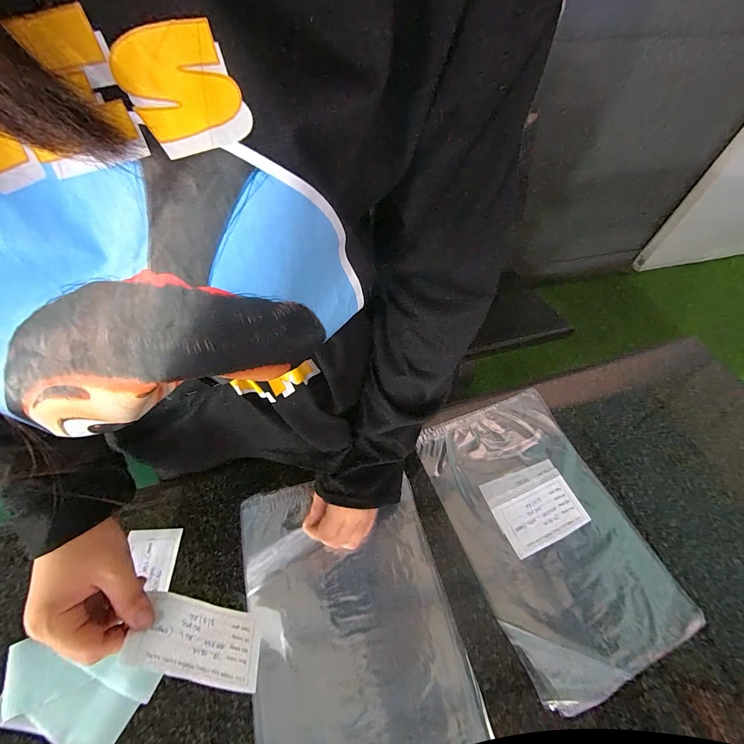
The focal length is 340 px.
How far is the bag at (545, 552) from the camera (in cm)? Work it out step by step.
Edge pixels: (438, 424), (630, 682)
Real size ≈ 37.9 cm
Size in pixels = √((630 − 438)² + (682 − 424)²) = 322 px
Depth = focal length × real size / size in pixels = 340 × 37.9 / 322 = 40.0 cm
